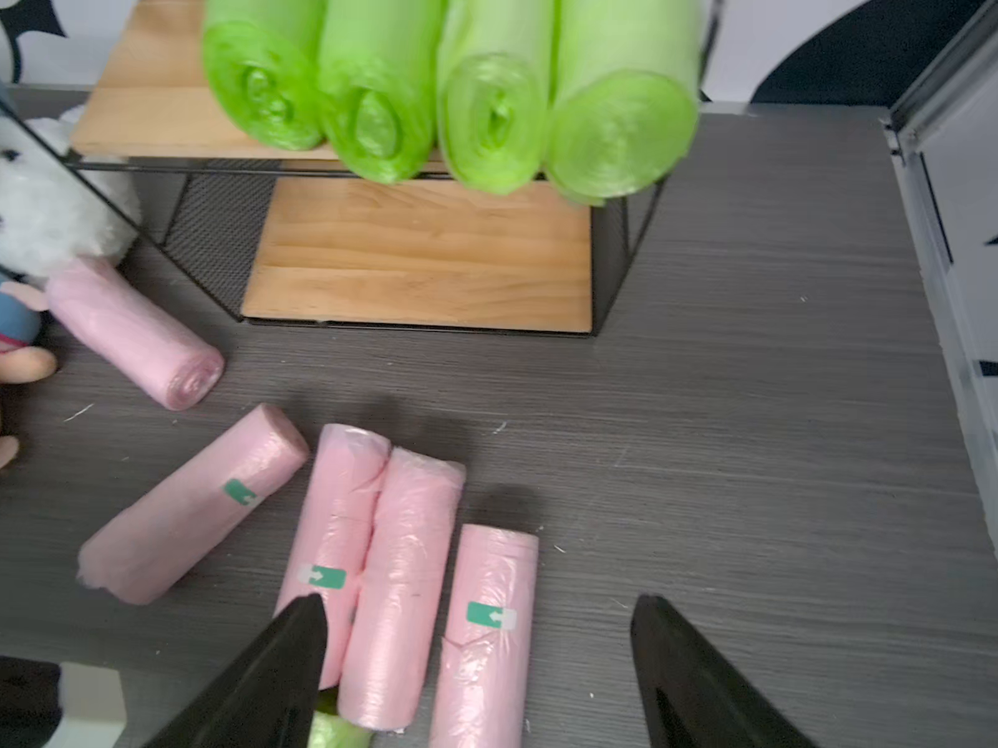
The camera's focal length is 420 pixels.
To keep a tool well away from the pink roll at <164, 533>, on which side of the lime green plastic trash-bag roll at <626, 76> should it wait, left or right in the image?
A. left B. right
B
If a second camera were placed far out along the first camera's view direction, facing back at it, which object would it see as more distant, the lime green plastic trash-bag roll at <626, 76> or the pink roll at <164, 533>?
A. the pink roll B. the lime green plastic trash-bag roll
B
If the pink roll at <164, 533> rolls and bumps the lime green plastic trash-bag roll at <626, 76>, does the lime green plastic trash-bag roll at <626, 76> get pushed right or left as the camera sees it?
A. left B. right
B
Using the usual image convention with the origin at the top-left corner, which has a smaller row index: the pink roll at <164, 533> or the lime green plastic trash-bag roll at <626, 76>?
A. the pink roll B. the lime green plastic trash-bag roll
B
